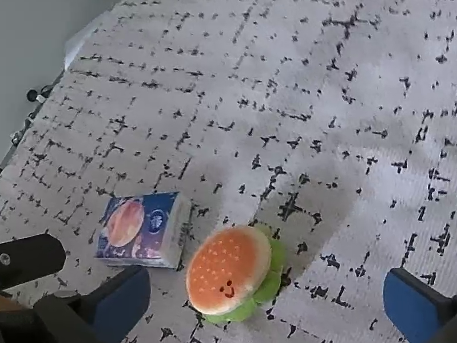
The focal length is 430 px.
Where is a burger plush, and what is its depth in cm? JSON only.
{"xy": [235, 271], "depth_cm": 22.5}
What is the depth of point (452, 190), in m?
0.218
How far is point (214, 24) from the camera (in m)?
0.382
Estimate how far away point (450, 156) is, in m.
0.226
